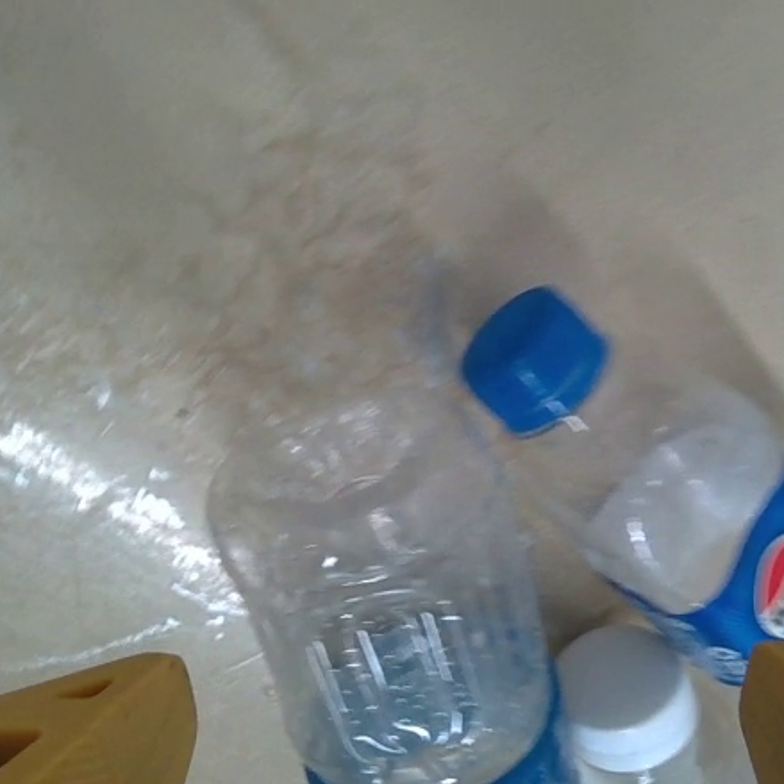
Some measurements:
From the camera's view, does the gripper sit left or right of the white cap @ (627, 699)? left
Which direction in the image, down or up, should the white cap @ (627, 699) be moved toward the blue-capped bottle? up
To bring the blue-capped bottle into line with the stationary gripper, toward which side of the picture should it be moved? left
